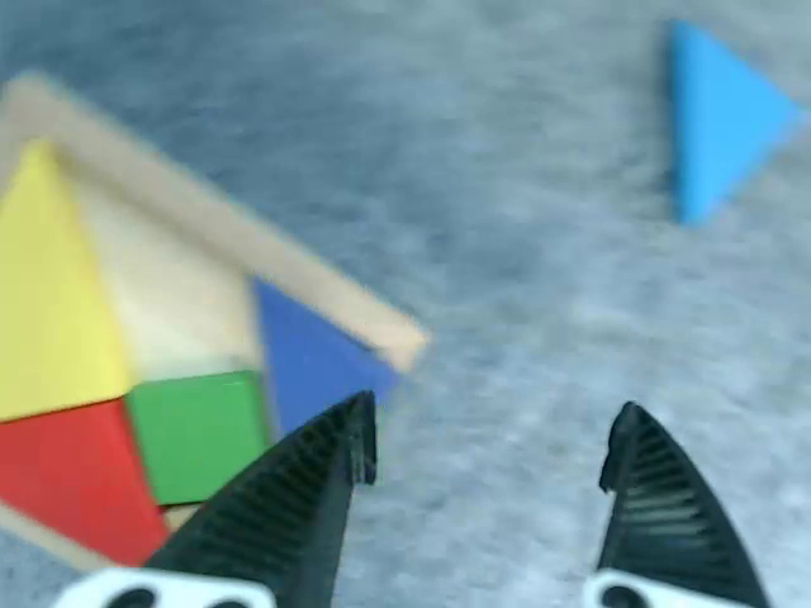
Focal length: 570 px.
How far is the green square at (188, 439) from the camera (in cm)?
16.0
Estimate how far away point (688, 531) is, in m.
0.084
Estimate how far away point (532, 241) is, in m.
0.149
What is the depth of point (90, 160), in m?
0.142
